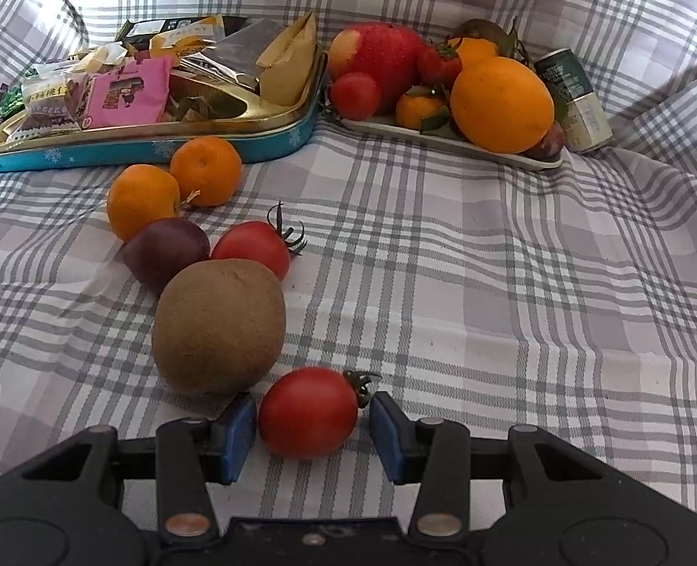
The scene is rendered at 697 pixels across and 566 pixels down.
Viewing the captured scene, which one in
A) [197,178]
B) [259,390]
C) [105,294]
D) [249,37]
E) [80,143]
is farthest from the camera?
[249,37]

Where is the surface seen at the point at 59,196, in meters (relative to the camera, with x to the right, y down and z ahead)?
(-0.201, -0.064, 0.247)

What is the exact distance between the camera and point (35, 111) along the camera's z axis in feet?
0.792

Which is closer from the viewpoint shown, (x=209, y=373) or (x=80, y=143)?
(x=209, y=373)

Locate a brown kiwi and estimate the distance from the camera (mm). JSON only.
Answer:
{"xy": [220, 325], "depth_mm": 144}

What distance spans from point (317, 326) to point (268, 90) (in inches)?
6.79

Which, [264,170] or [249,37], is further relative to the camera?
[249,37]

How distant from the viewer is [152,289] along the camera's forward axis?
19.0cm

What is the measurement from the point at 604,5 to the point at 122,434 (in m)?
0.468

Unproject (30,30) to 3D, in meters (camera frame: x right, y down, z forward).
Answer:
(-0.344, -0.288, 0.312)

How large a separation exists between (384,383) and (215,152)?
0.513ft

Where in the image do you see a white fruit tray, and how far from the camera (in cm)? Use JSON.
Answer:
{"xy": [449, 142], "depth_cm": 28.4}

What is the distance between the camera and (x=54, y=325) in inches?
7.04

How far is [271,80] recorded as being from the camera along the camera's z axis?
26.5 centimetres

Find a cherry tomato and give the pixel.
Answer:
[254, 248]

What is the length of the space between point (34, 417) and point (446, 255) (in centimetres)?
22.0

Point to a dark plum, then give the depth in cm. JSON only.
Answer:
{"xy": [168, 254], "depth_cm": 18.1}

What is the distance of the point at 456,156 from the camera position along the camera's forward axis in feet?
0.934

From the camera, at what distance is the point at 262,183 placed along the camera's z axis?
0.835 ft

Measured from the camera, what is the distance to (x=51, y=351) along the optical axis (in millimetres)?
169

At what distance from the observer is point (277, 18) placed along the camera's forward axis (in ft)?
1.239
